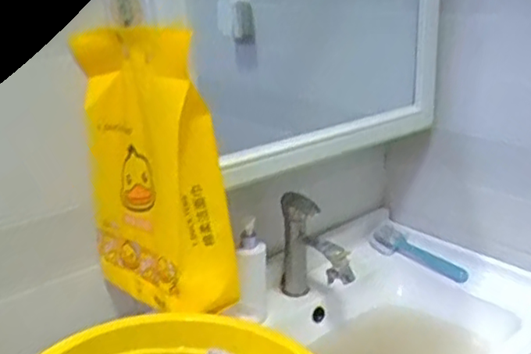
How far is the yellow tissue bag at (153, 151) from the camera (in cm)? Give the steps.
Edges: (133, 27), (175, 312)
Actual span ≈ 38.2 cm
Span in pixels = sqrt((175 - 133)^2 + (312 - 27)^2) = 288 px
Focal length ≈ 620 px
Distance from the camera = focal length * actual span / span in pixels = 620 * 38.2 / 288 = 82.2 cm
